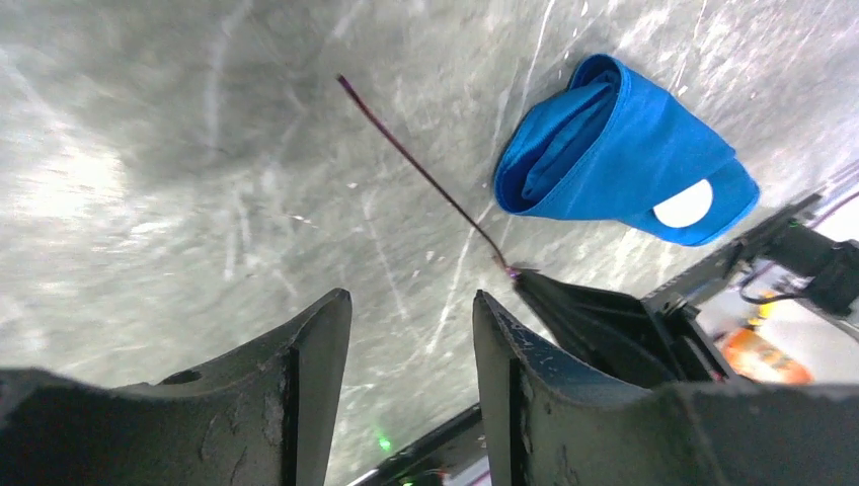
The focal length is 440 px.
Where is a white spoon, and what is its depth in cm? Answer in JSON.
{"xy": [684, 203], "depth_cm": 33.5}
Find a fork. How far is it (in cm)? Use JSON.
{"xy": [425, 174], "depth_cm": 21.1}
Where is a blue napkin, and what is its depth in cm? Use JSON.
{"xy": [628, 152], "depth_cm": 25.4}
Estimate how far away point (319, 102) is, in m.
0.162
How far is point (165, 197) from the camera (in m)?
0.152
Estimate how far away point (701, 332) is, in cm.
24.3
